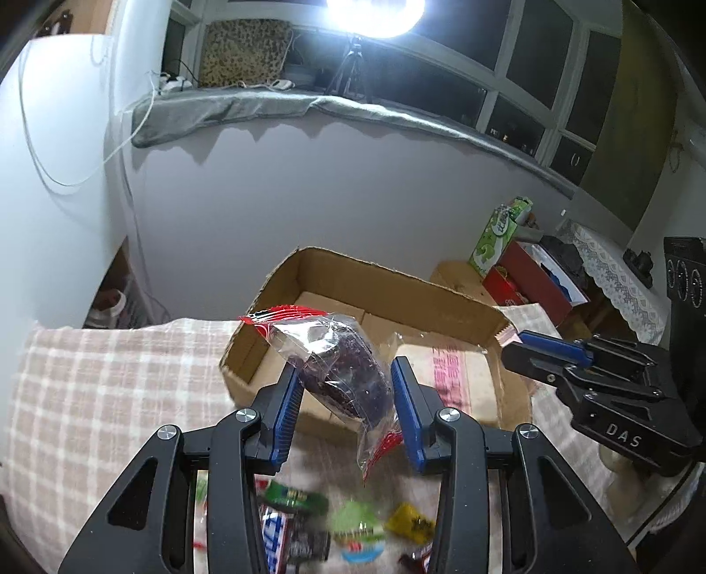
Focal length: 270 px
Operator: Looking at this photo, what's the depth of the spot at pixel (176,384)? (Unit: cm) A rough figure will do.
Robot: approximately 21 centimeters
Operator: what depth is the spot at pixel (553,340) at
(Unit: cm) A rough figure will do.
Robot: approximately 14 centimeters
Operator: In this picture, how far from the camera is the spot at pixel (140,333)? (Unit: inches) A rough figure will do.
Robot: approximately 9 inches
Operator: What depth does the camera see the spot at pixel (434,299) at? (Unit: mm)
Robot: approximately 292 millimeters
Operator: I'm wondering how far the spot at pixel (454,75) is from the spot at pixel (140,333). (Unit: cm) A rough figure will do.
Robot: approximately 170 centimeters
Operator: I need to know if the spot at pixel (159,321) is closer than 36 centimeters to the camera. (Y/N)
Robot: N
